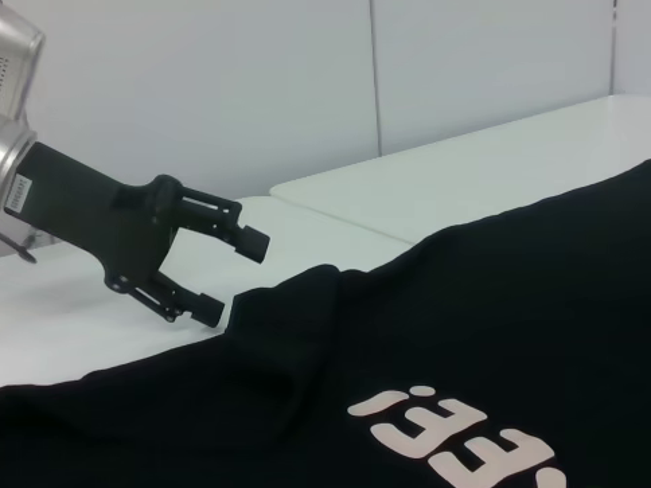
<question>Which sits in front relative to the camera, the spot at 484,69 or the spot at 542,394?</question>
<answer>The spot at 542,394.</answer>
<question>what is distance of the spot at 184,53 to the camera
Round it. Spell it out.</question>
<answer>Eighty-five centimetres.</answer>
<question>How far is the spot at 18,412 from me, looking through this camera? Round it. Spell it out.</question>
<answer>Forty-four centimetres.</answer>
